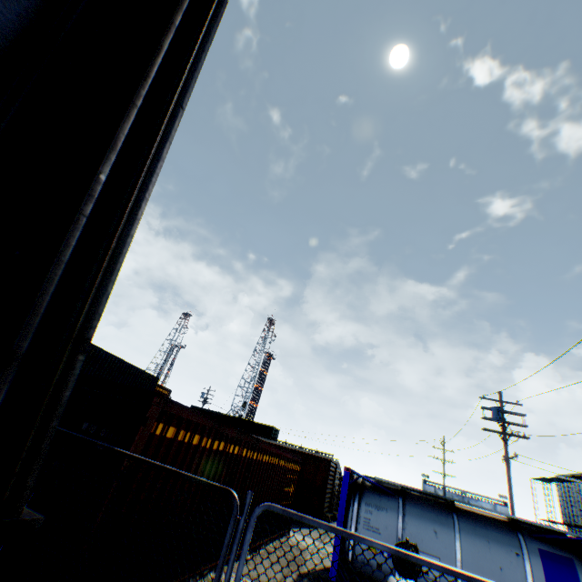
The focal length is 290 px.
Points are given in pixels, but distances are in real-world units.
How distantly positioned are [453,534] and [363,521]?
98.8 inches

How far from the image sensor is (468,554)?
8.02 m

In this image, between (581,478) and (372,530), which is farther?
(581,478)

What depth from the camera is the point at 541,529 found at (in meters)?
8.43

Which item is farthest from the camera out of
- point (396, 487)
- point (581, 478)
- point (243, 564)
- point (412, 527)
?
point (581, 478)

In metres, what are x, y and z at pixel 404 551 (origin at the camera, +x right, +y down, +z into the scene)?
(1.08, 2.48, 2.77)

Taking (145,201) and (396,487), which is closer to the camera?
(145,201)

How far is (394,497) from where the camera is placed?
9273 millimetres

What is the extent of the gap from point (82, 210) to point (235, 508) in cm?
335

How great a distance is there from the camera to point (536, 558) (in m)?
7.74

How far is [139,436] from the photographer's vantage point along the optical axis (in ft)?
14.2

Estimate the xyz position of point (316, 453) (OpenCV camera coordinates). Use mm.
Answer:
(1777, 11130, 19953)

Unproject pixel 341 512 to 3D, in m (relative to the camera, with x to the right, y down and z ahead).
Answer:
(1.58, 6.94, 9.12)

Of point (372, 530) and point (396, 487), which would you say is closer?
point (372, 530)

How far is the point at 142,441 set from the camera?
4.40 metres

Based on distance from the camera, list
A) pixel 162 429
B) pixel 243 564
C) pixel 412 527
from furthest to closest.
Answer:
pixel 412 527 → pixel 162 429 → pixel 243 564

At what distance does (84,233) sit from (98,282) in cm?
38

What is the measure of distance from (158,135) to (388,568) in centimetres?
1157

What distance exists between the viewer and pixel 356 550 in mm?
8625

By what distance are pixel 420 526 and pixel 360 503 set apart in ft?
5.75

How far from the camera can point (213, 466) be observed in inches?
255

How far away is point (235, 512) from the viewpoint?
10.6 ft

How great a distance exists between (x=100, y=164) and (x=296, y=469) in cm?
1466
